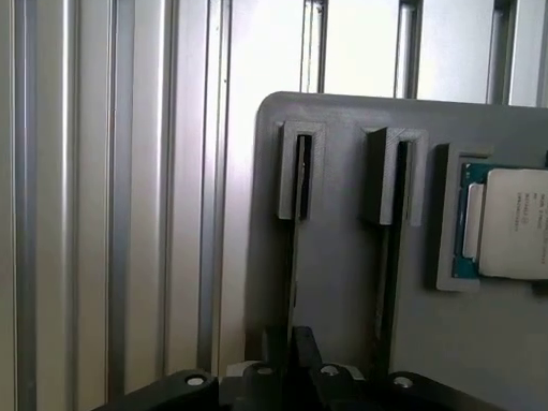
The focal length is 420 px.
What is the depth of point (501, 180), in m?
0.161
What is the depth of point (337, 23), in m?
0.175
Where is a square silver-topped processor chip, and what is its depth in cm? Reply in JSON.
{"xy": [524, 222], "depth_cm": 16.2}
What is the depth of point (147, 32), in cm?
17.5
